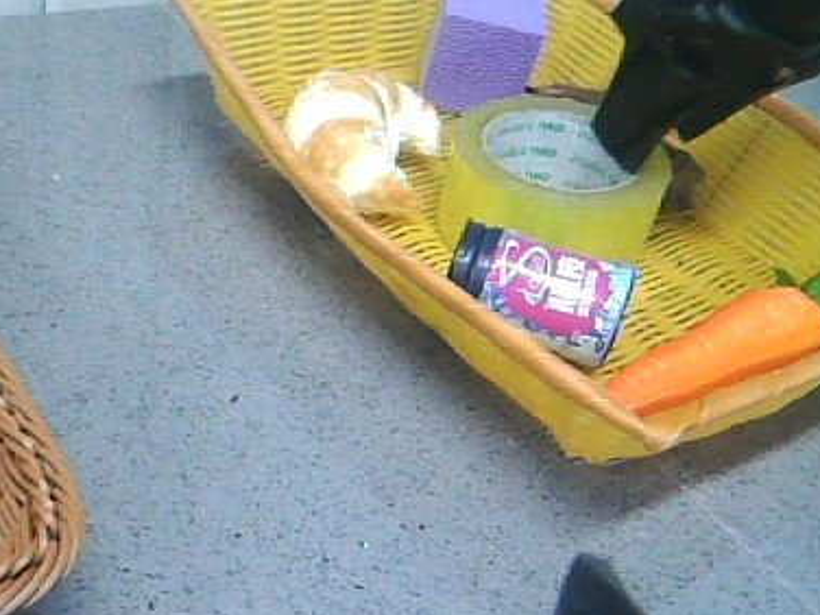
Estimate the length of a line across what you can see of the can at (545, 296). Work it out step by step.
Actual size ≈ 7.4 cm
Opposite edges: (454, 269), (619, 318)
Size in the image = √((619 − 454)² + (318 − 269)²) = 172 px
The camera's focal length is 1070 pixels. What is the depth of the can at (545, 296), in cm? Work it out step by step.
Distance = focal length × actual size ÷ size in the image = 1070 × 7.4 ÷ 172 = 46.0 cm
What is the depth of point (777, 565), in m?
0.430
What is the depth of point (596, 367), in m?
0.498
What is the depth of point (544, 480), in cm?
44.6
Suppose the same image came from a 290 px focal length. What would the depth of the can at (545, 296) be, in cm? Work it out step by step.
Distance = focal length × actual size ÷ size in the image = 290 × 7.4 ÷ 172 = 12.5 cm
